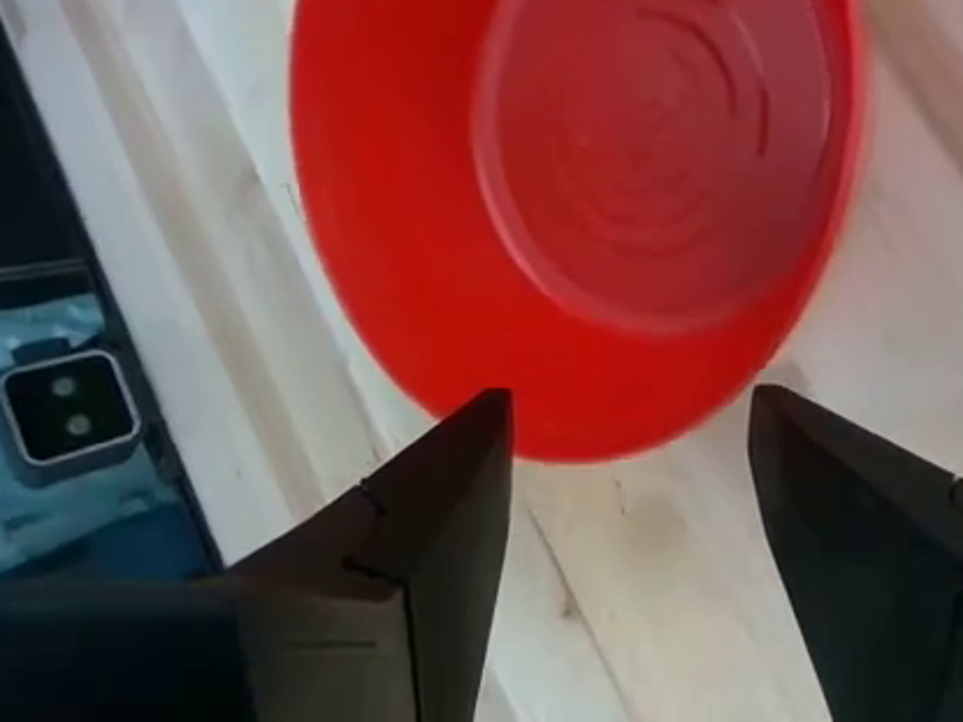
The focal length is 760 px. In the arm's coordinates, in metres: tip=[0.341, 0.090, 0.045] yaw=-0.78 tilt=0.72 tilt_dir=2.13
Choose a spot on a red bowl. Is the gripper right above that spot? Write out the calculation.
Red bowl: pixel (581, 73)
Spot straight below the gripper: (806, 356)
Error right in the image: about -0.053 m
Error up in the image: about 0.056 m
Image right, in the arm's axes = (cos(yaw), sin(yaw)) = (cos(-0.78), sin(-0.78)) = (0.711, -0.703)
Image up, in the arm's axes = (-sin(yaw), cos(yaw)) = (0.703, 0.711)
Move = error right * image right + error up * image up = -0.053 * (0.711, -0.703) + 0.056 * (0.703, 0.711) = (0.002, 0.077) m
Goal = tip + move = (0.341, 0.090) + (0.002, 0.077) = (0.343, 0.167) m
Distance to move = sqrt(0.002^2 + 0.077^2) = 0.077 m
Lined up (within 0.02 m)? 0.077 >= 0.02, so no
